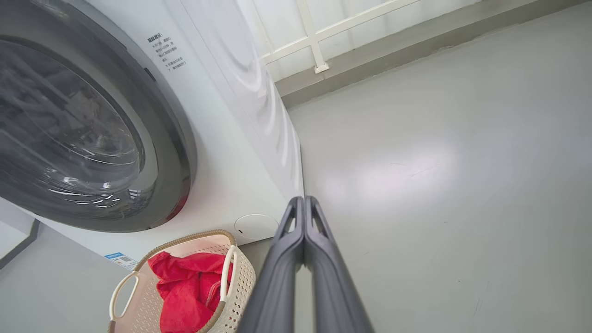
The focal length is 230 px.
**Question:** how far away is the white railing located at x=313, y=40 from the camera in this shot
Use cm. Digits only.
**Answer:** 118.9

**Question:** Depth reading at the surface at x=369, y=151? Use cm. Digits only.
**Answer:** 79.4

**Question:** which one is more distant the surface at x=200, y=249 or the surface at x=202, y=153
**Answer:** surface at x=200, y=249

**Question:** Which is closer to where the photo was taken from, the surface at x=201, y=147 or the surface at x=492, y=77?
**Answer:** surface at x=201, y=147

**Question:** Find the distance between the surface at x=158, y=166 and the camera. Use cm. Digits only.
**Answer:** 41.3

